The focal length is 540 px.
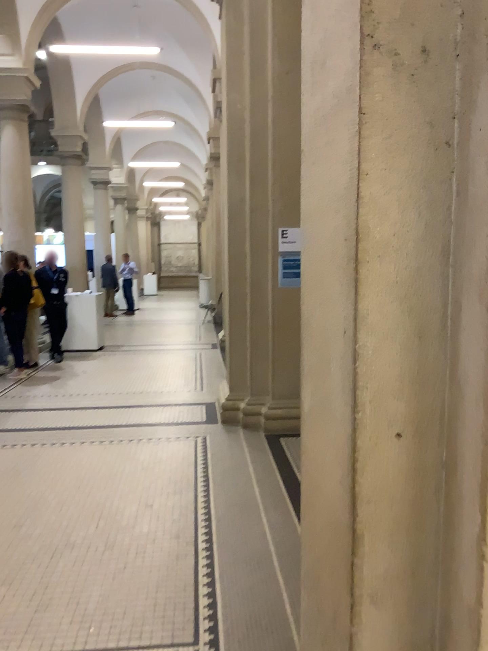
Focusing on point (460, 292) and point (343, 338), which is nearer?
point (460, 292)

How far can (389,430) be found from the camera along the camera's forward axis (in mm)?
1068

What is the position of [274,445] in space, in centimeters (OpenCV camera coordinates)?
(24, 101, 451)

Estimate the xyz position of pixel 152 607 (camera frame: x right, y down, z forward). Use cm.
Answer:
(-41, 125, 239)

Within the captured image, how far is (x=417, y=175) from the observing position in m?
1.02

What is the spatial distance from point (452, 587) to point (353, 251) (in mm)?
669

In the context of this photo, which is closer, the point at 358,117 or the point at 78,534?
the point at 358,117

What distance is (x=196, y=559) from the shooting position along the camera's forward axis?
9.13ft

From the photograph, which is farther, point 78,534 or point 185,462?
point 185,462

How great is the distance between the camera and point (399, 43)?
3.23 ft

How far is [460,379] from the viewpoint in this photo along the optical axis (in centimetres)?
100

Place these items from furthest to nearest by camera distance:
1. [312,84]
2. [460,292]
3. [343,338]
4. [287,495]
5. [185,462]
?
1. [185,462]
2. [287,495]
3. [312,84]
4. [343,338]
5. [460,292]

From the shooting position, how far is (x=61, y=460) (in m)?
4.27

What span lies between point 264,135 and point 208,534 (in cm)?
338

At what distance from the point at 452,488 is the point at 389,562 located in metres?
0.21

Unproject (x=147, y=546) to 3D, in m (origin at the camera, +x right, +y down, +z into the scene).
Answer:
(-0.52, 1.20, 2.91)

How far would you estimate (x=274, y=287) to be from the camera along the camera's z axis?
482 cm

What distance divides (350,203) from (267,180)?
3851 mm

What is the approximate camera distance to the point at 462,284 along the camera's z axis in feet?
3.23

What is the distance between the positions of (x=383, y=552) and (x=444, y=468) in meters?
0.21

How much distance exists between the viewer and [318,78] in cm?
130

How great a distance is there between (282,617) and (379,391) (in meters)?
1.68

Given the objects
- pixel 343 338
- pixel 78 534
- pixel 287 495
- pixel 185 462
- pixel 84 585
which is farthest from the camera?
pixel 185 462
